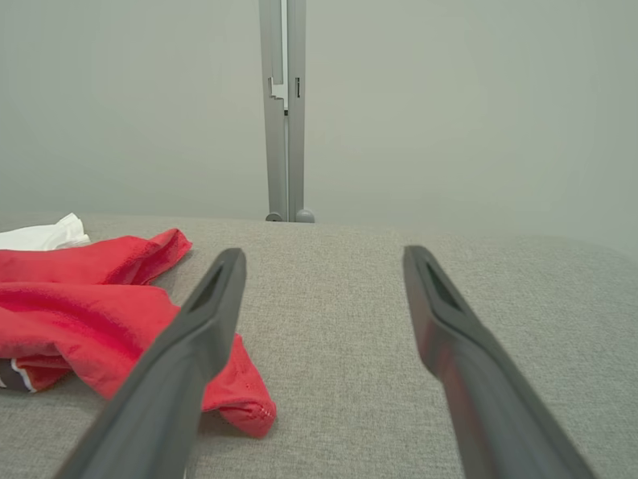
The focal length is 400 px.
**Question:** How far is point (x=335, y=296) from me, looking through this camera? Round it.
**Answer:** 34 centimeters

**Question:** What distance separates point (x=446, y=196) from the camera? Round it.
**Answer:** 66 centimeters

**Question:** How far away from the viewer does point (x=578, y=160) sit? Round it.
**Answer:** 62 centimeters

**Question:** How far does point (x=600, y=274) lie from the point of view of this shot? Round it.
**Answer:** 41 centimeters

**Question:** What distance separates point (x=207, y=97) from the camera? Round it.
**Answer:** 62 centimeters

